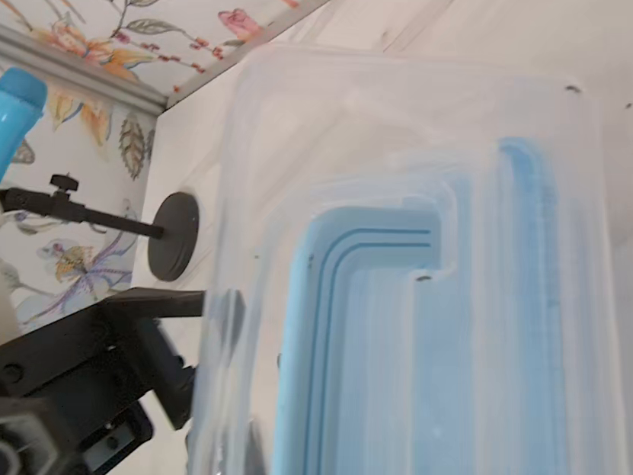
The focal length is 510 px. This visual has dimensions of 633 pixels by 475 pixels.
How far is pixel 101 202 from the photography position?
2.822 feet

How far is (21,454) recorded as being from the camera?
0.147 m

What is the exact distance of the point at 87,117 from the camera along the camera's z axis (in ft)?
2.829

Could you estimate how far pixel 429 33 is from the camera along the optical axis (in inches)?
16.78

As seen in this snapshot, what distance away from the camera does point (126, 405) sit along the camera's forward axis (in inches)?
10.13

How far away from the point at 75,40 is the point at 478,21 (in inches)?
24.46

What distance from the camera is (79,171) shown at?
2.775 feet

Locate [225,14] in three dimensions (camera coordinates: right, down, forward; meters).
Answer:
(-0.111, -0.267, 0.683)

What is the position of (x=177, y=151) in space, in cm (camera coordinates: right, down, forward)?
(-19.4, -11.7, 78.2)

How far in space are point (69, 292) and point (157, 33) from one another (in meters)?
0.377

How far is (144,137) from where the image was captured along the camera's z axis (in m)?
0.914

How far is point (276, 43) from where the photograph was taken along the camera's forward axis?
24.72 inches

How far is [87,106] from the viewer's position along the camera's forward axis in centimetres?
86.4

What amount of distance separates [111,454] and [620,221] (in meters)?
0.284

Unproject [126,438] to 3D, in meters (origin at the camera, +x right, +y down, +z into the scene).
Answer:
(-0.087, 0.089, 0.255)
